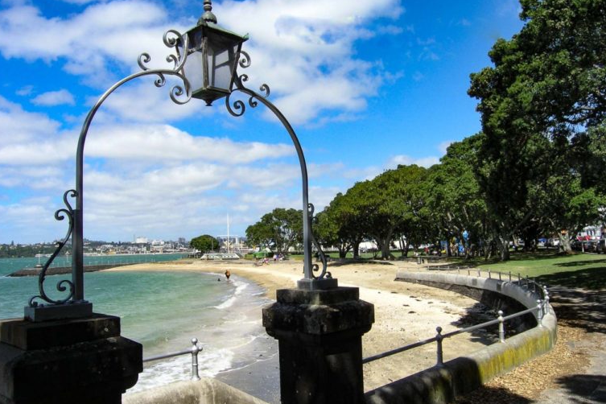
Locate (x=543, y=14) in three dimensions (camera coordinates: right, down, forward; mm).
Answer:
(6082, -4727, 11663)

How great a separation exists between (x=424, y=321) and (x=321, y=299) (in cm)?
1827

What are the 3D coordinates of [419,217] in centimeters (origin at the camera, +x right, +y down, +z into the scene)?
(1288, 173, 5090)

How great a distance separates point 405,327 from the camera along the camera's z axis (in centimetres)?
1931

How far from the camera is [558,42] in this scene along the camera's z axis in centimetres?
1197

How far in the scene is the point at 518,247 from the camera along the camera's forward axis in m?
73.5

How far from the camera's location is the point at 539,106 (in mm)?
12416

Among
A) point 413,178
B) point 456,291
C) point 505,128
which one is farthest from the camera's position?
point 413,178

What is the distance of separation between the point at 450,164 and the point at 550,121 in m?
33.7

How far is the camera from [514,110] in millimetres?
13191

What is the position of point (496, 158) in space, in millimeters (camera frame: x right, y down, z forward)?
(6339, -1438, 15141)

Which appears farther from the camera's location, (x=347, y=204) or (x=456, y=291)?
(x=347, y=204)

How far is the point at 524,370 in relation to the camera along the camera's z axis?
718 centimetres

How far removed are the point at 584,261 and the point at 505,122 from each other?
22725 mm

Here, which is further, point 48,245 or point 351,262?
point 351,262

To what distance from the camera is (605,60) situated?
11.2 metres

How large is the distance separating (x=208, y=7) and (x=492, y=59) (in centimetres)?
1586

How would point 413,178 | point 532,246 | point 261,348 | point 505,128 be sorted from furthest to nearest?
point 532,246 → point 413,178 → point 261,348 → point 505,128

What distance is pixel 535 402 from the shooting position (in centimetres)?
585

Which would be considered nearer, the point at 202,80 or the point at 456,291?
the point at 202,80

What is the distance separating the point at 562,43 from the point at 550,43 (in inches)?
18.4

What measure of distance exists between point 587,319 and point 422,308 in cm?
1232

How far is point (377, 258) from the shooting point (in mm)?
63614
